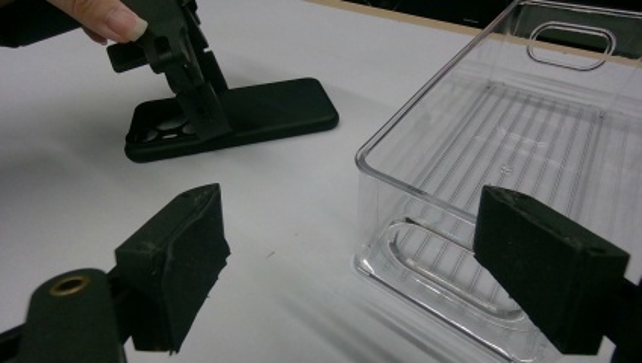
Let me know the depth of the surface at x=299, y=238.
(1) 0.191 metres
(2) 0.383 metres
1
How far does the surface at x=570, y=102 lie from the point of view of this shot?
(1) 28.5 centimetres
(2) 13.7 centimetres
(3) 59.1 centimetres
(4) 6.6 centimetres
1
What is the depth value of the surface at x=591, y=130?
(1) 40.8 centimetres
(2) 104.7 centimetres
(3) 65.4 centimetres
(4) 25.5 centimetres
4
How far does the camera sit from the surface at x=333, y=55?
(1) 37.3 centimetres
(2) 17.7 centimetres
1
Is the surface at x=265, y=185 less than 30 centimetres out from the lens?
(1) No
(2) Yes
2
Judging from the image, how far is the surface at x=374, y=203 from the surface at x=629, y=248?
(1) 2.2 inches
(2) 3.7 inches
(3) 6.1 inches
3
